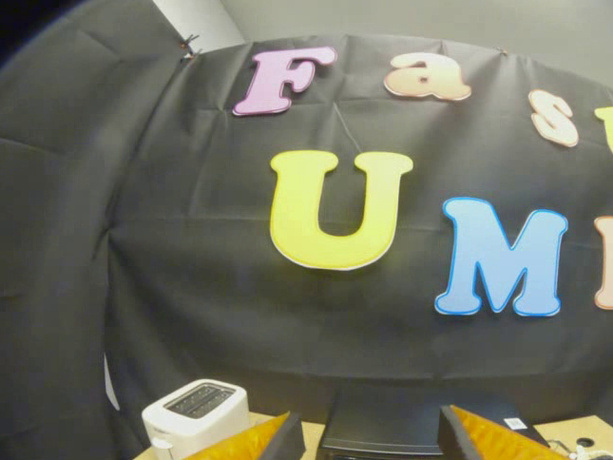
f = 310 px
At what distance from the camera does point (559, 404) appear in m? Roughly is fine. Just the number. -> 0.49
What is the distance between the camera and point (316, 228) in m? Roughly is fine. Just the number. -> 0.73
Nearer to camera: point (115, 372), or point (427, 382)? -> point (427, 382)
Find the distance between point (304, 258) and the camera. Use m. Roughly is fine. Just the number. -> 0.71
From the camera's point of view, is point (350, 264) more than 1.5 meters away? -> Nope
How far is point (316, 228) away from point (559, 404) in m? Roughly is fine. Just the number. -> 0.90
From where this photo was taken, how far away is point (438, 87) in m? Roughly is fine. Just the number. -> 0.76
